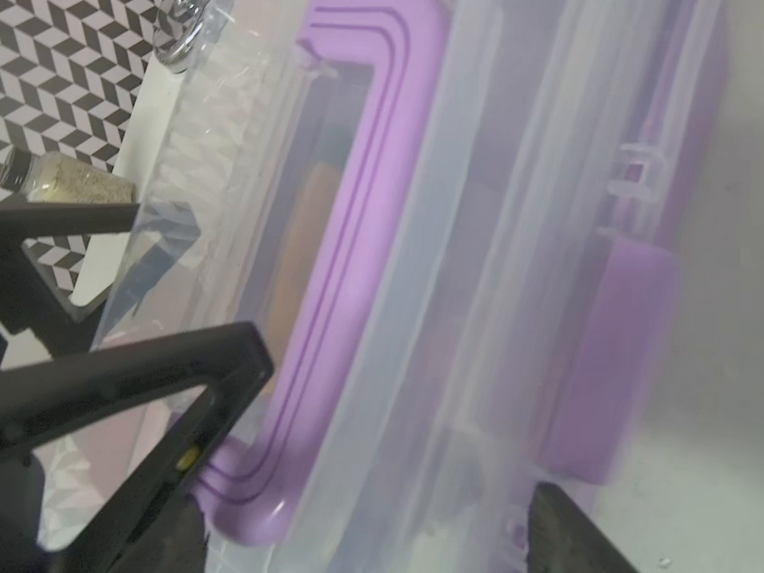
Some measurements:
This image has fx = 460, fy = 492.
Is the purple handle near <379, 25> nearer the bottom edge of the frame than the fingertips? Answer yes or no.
No.
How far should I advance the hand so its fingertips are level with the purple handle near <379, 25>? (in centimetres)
About 4.6 centimetres.
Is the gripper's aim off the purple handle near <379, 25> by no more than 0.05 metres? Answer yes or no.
no
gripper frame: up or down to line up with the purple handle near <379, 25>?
Up.
